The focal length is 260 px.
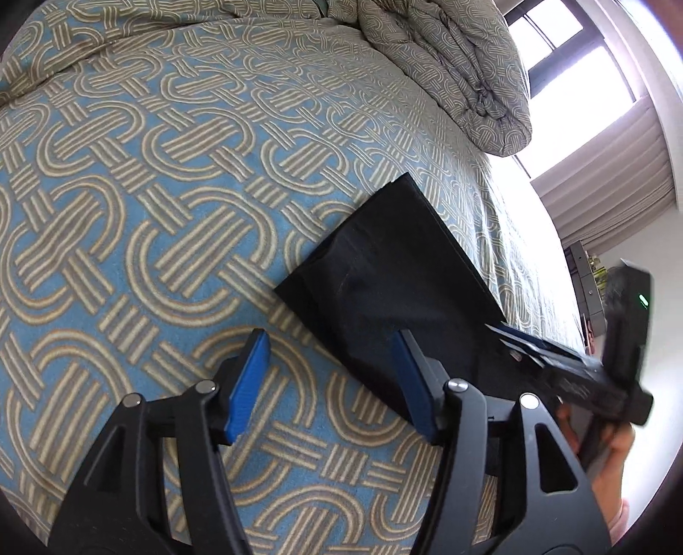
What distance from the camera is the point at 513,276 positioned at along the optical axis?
0.324 meters

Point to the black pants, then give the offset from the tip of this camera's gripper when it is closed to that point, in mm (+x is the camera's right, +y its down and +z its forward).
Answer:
(397, 273), offset (46, -33, 49)

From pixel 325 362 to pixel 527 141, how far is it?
2.712ft

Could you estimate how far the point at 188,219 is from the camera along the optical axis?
0.119 metres

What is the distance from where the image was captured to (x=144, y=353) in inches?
3.38

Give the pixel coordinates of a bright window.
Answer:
(568, 56)

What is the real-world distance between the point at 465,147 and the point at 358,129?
418mm

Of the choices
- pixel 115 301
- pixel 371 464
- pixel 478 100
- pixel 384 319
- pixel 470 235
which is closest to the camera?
pixel 115 301

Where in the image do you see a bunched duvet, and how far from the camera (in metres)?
[453,64], 0.514 metres

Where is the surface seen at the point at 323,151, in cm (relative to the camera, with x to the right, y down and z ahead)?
(-0.6, -9.6, 19.5)

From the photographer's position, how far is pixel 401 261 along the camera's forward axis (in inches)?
7.32

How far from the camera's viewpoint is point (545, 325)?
35.7cm

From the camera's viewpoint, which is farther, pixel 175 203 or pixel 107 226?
pixel 175 203

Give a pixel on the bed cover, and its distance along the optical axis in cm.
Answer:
(171, 192), 11.9 cm

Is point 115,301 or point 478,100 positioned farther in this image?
point 478,100

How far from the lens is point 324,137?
0.661 feet

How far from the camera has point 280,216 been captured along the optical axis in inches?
5.94

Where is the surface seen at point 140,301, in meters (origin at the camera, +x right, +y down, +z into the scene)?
(-0.084, 0.013, 0.093)

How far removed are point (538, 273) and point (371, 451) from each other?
54.9 centimetres

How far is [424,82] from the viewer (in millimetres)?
557

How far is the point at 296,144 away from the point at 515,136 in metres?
0.719
